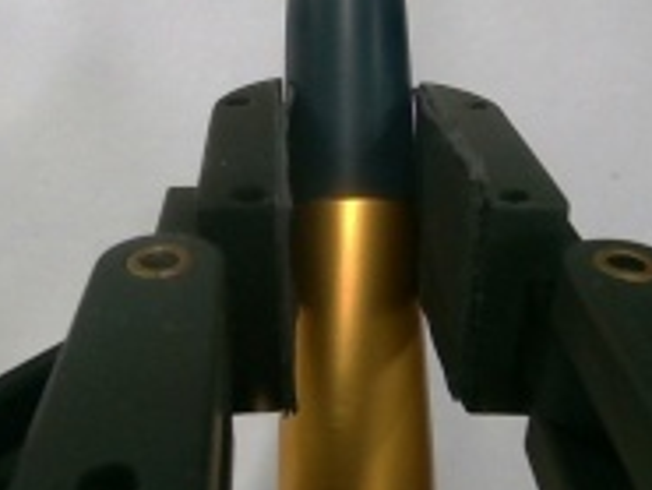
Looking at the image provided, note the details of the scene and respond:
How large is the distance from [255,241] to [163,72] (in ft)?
0.47

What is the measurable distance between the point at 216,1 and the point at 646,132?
0.13 metres

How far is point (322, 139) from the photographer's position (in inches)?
3.60

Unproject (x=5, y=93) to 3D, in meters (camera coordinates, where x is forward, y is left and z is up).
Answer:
(0.196, 0.084, 0.040)

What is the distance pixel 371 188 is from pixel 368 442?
3.0 centimetres

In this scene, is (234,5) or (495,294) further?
(234,5)

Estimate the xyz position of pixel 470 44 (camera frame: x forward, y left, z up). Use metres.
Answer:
(0.226, -0.043, 0.060)

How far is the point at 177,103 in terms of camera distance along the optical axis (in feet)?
0.67

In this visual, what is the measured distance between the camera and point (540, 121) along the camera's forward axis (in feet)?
0.72

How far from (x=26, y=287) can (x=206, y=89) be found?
70 millimetres

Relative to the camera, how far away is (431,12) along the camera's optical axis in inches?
8.95

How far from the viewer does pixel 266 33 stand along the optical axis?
216 millimetres

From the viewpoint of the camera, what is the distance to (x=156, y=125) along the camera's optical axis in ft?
0.66

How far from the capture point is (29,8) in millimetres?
205

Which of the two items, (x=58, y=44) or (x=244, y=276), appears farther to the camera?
(x=58, y=44)

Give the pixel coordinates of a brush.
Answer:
(347, 26)

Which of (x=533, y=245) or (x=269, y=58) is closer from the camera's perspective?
(x=533, y=245)

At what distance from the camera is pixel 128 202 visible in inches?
7.55
